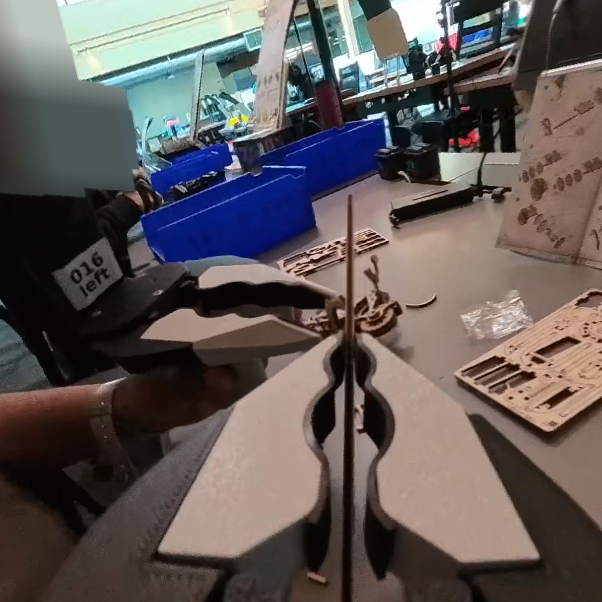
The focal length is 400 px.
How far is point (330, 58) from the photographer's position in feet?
5.778

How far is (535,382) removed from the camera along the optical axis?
26.2 cm

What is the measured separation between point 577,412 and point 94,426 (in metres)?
0.339

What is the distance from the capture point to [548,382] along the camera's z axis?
0.258 m

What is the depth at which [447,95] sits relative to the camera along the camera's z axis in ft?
7.578

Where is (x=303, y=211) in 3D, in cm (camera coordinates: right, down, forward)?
(1.3, -15.5, 78.5)

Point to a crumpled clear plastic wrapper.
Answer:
(495, 316)

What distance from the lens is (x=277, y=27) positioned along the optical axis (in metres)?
1.420

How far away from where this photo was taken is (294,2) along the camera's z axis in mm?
1300

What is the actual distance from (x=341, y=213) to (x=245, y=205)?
201 millimetres

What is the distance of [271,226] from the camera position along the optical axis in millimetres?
768

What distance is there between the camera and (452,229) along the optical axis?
0.571 metres

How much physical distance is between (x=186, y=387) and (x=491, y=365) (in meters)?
0.229

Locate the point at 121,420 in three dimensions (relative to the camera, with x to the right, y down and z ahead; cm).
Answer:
(-12.8, 9.0, 29.9)
